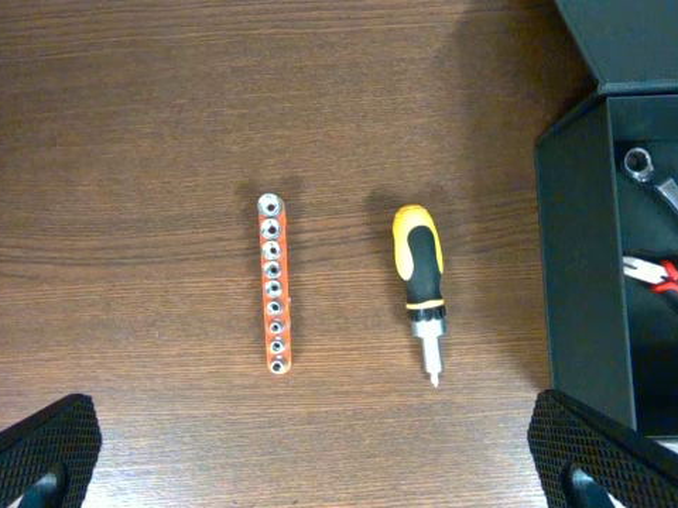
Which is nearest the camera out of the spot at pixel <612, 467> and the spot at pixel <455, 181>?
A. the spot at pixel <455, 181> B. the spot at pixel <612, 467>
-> B.
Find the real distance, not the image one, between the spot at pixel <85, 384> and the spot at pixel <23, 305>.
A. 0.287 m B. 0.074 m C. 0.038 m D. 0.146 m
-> B.
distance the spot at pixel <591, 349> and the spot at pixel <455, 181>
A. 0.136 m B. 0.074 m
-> A.
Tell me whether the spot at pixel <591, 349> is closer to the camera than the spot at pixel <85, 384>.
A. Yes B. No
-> A.
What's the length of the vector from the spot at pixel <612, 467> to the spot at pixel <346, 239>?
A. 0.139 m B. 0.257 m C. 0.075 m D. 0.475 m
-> B.
